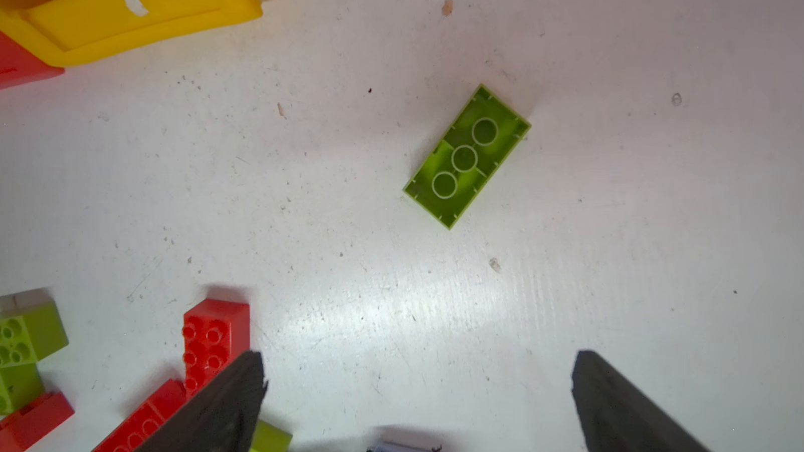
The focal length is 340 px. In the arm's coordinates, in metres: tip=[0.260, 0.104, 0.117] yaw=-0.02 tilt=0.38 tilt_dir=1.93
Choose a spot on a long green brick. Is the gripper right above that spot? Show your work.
Long green brick: pixel (466, 157)
Going straight down, the gripper lands at: (439, 246)
Gap right in the picture ≈ 0.015 m
Gap up in the picture ≈ 0.051 m
Picture right, in the arm's axes = (cos(yaw), sin(yaw)) = (cos(-0.02), sin(-0.02)) = (1.000, -0.020)
Picture up, in the arm's axes = (-sin(yaw), cos(yaw)) = (0.020, 1.000)
Move = gap right × picture right + gap up × picture up = 0.015 × (1.000, -0.020) + 0.051 × (0.020, 1.000) = (0.016, 0.051) m
Goal = tip + move = (0.260, 0.104) + (0.016, 0.051) = (0.276, 0.155) m
Length of the move = √(0.016² + 0.051²) = 0.053 m
Lined up (within 0.02 m)? 0.053 ≥ 0.02, so no
